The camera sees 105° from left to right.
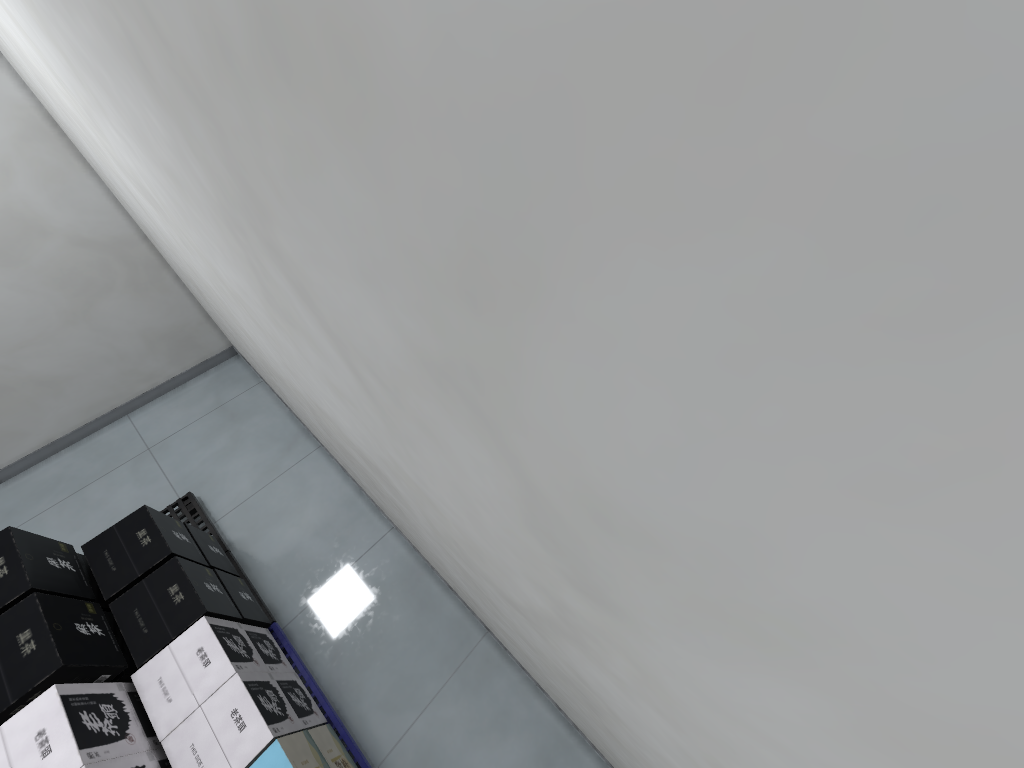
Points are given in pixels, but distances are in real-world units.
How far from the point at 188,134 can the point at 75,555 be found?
215.2 centimetres

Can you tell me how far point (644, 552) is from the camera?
27.0 centimetres

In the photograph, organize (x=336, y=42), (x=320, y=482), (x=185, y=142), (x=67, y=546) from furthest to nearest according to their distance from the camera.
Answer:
(x=320, y=482) > (x=67, y=546) > (x=185, y=142) > (x=336, y=42)

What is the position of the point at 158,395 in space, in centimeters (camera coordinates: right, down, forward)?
(-257.8, 8.4, 286.0)

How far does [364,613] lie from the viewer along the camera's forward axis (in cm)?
211.7

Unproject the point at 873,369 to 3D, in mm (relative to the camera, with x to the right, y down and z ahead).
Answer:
(99, -4, 108)

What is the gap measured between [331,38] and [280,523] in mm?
2753

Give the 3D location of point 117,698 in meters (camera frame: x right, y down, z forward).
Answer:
(-1.355, 1.080, 1.347)

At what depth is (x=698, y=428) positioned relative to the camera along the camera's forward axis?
166 mm

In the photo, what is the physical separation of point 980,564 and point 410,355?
34.8 cm

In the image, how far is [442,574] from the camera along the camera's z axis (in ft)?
6.579

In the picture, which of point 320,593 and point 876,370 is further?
point 320,593

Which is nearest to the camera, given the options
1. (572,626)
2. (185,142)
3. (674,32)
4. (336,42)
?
(674,32)

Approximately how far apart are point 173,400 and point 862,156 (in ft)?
12.366

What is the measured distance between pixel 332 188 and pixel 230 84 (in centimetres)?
11.5

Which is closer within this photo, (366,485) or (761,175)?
(761,175)

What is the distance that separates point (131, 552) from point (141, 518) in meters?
0.148

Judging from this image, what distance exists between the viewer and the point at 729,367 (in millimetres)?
138

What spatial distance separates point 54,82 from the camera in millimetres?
989

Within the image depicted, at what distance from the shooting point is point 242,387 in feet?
9.681

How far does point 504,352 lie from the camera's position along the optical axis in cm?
24.0

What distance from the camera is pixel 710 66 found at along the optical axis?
0.093 metres

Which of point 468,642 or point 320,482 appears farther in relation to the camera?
point 320,482
